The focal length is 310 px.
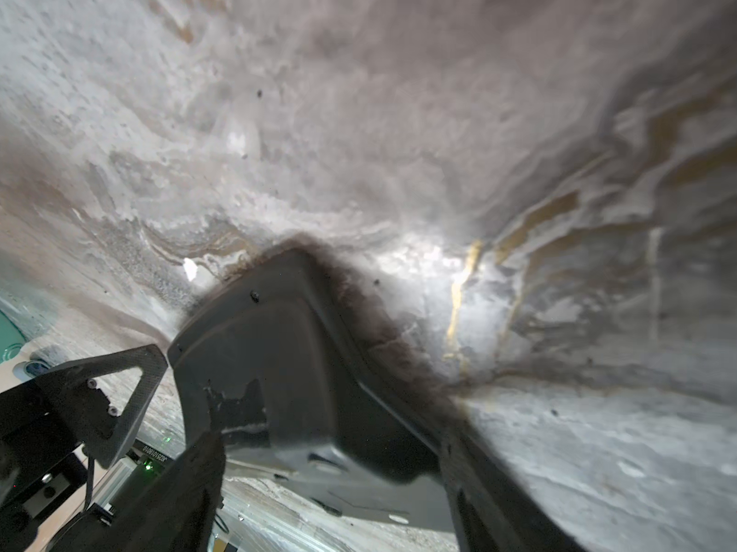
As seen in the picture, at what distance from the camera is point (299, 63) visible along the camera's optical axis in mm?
62

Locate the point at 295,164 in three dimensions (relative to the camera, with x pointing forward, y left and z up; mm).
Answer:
(76, 19, 26)

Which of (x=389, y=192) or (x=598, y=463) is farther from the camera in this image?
(x=598, y=463)

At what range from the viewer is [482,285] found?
79 millimetres

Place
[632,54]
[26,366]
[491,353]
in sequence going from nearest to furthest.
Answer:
[632,54] < [491,353] < [26,366]

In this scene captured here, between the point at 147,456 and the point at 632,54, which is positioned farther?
the point at 147,456

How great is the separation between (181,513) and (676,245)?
112mm

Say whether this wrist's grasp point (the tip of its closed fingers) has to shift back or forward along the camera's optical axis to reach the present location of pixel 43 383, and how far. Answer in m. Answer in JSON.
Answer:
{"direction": "forward", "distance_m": 0.056}

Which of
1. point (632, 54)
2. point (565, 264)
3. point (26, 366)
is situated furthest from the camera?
point (26, 366)

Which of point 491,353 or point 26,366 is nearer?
point 491,353

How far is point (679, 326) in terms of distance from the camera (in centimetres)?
7.0

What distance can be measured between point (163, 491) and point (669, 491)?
0.446 ft

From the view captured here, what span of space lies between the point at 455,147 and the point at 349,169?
2.3cm

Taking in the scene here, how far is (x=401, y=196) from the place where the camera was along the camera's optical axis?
0.237 feet

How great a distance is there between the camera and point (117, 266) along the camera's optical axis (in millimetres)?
138

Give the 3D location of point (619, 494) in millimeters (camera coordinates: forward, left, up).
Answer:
(108, -79, -64)

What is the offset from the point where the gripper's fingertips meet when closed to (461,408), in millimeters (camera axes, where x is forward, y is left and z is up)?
(15, -41, 7)

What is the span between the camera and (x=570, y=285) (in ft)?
0.237

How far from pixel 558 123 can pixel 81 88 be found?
12.4 centimetres

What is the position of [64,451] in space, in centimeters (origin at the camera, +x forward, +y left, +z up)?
(15.6, 16.9, -9.2)

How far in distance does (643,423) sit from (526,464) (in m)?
0.041

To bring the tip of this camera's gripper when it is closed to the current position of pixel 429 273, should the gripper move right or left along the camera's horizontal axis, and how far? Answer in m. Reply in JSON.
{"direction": "right", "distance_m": 0.025}

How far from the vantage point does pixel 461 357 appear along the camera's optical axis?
96mm

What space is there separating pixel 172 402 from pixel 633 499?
0.879 ft

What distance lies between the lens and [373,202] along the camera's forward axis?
2.96 inches

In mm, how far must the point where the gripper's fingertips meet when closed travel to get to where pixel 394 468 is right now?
18

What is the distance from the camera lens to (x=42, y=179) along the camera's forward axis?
117 mm
